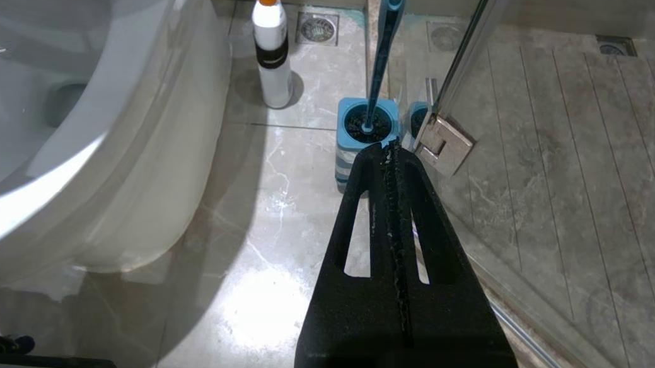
What's the depth to the point at (307, 62)?
a) 1676 mm
b) 3117 mm
c) 901 mm
c)
What's the range from the camera to the cleaner seen at (272, 45)?
a) 689 mm
b) 1245 mm
c) 4064 mm
d) 2250 mm
a)
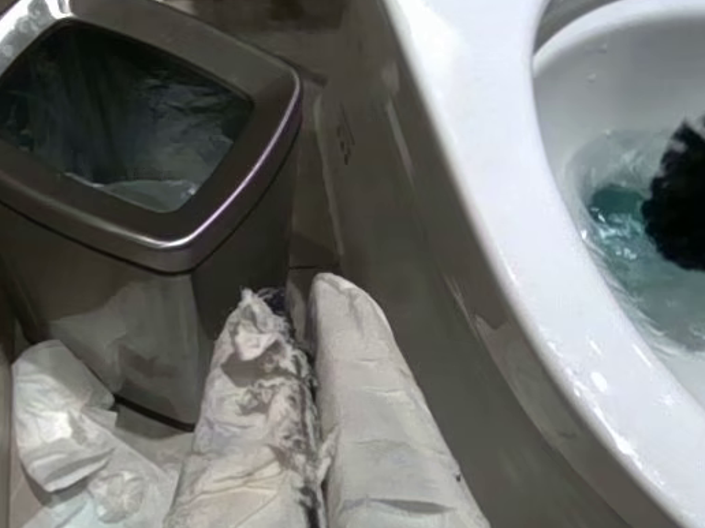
What's the depth to the toilet bowl seen at (473, 173)?
a) 228 mm
b) 427 mm
b)
What's the range from the camera to the point at (611, 401)?
a) 370 mm
b) 789 mm
a)
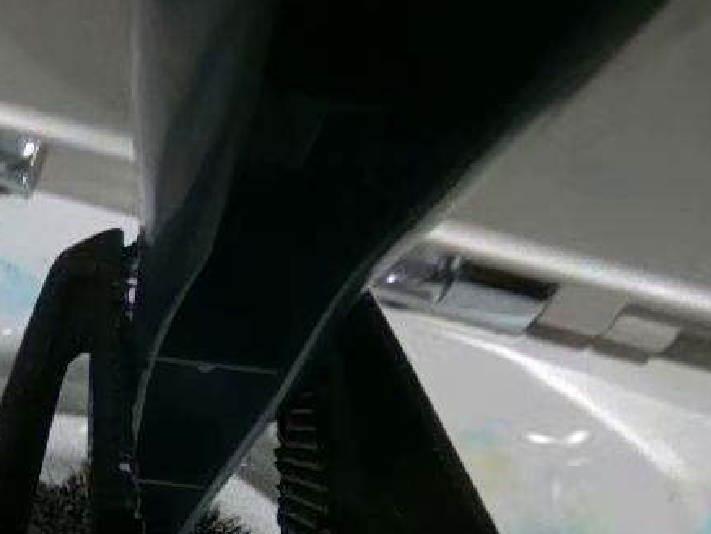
What's the depth to the point at (632, 142)?
a) 163 mm
b) 452 mm
c) 754 mm
d) 271 mm
d)
What's the range from the camera to the point at (606, 391)?
a) 727 mm
b) 3428 mm
c) 335 mm
d) 1579 mm
c)
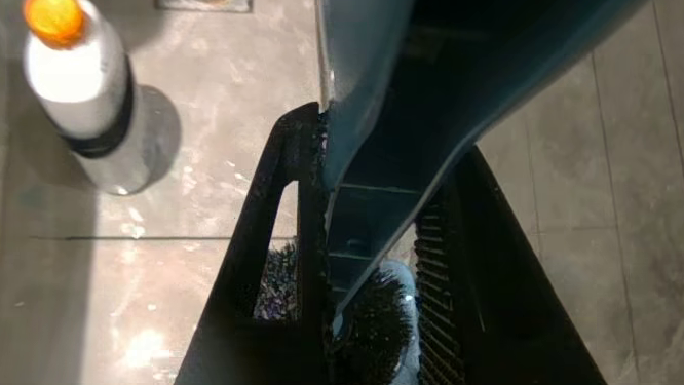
What's the depth to the point at (198, 0)?
a) 394 mm
b) 640 mm
c) 1041 mm
d) 1692 mm
b)
What's the range from the camera to the cleaner bottle seen at (80, 85)?
a) 770 mm
b) 1532 mm
c) 387 mm
c)
